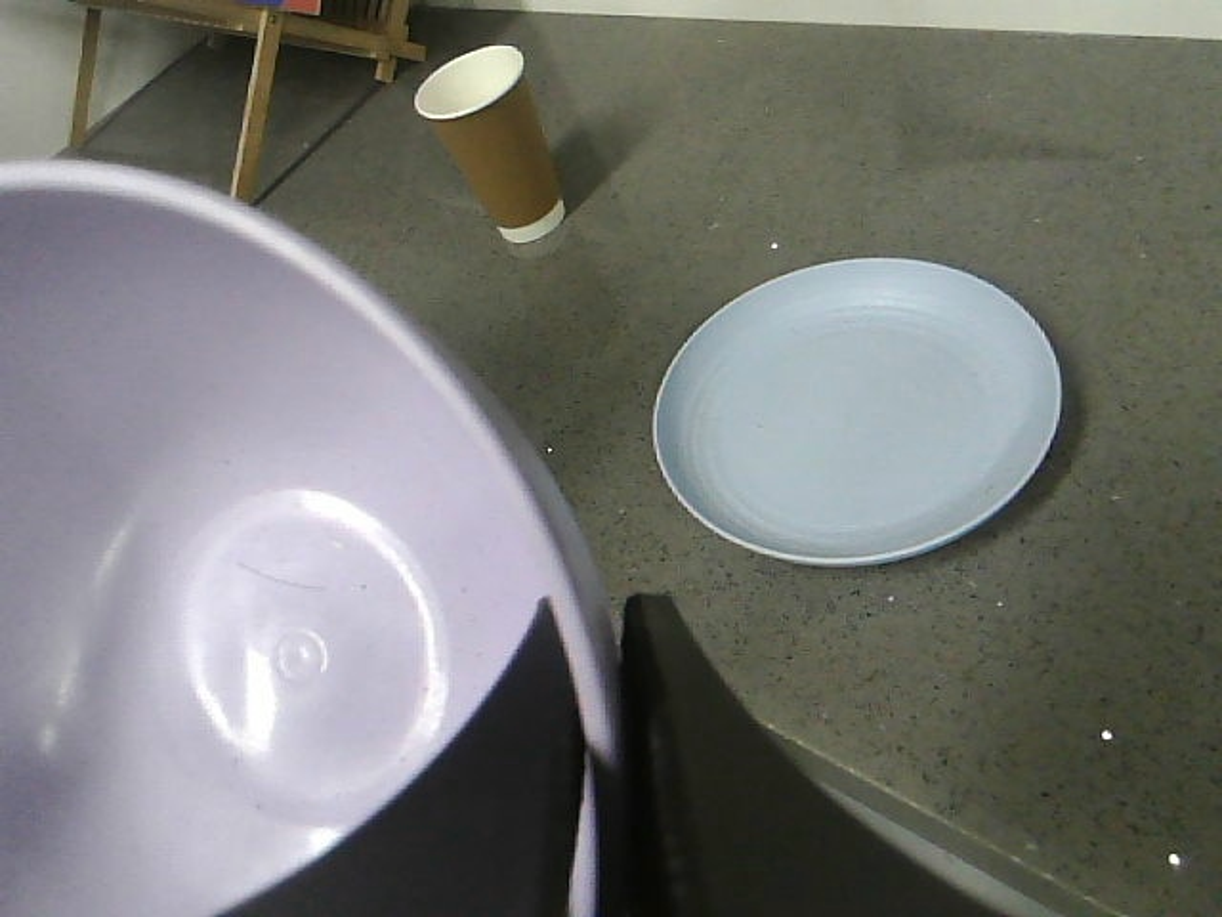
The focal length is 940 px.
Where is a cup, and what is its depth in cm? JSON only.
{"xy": [478, 104], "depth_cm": 73.1}
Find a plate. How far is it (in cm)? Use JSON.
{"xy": [867, 402], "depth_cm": 54.6}
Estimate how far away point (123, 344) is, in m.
0.139
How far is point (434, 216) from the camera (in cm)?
83.4
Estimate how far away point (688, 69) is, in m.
0.861
